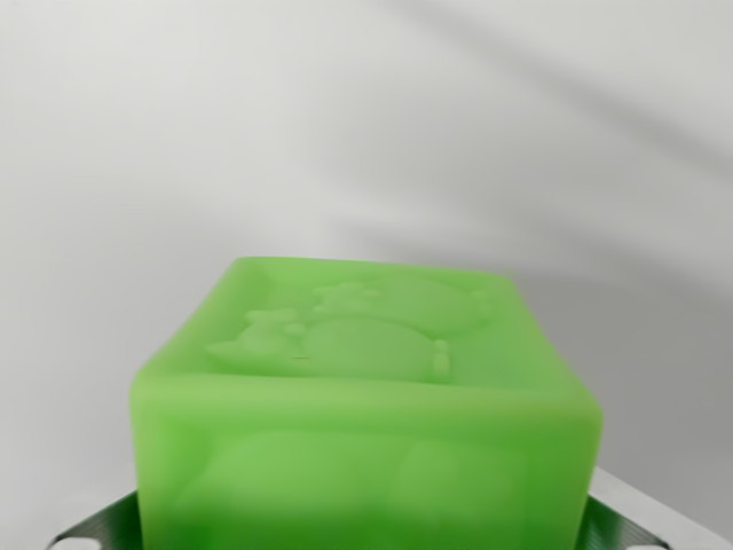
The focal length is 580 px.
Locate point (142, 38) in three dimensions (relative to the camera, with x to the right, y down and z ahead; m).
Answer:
(-0.066, -0.067, 0.165)

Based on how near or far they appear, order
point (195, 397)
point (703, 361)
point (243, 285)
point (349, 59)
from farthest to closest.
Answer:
point (703, 361)
point (349, 59)
point (243, 285)
point (195, 397)

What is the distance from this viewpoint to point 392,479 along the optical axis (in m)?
0.075

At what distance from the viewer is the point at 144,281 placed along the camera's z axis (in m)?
0.185

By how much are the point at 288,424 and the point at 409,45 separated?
127mm

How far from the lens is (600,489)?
90 millimetres

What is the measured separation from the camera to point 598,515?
3.46 inches

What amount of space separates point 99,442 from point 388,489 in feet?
0.532

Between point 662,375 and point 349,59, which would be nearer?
point 349,59

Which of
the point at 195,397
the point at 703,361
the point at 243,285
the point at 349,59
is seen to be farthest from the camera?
the point at 703,361

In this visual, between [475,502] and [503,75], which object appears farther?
[503,75]

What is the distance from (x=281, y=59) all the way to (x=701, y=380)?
0.553 ft

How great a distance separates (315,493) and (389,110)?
12.3 cm

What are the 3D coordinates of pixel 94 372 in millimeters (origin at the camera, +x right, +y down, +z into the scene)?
(-94, 32, 194)

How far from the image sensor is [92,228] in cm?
18.0

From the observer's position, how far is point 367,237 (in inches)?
7.12

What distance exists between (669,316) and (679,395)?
29 mm

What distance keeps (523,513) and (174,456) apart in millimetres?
46

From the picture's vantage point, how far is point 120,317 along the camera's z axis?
0.189m

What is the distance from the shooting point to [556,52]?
0.166 metres

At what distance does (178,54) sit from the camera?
16.6 centimetres

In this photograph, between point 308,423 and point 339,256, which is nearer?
point 308,423

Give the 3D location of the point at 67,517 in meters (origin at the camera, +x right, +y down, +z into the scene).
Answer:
(-0.043, 0.033, 0.080)
